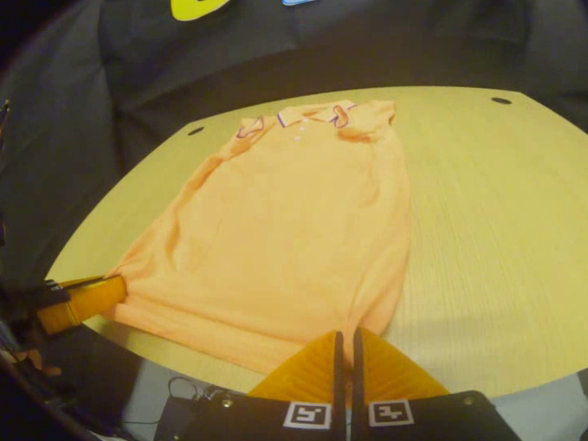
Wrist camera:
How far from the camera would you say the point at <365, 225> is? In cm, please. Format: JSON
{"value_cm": 23.9}

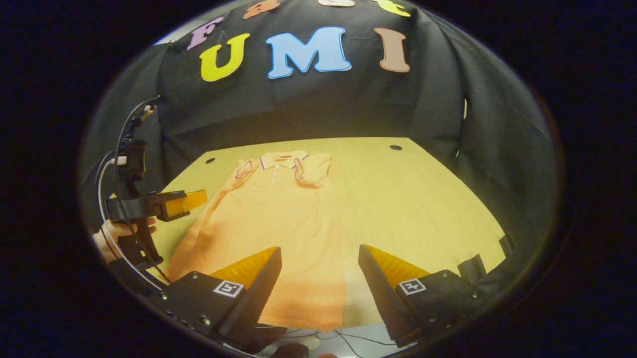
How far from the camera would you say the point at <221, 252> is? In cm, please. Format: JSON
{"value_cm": 23.7}

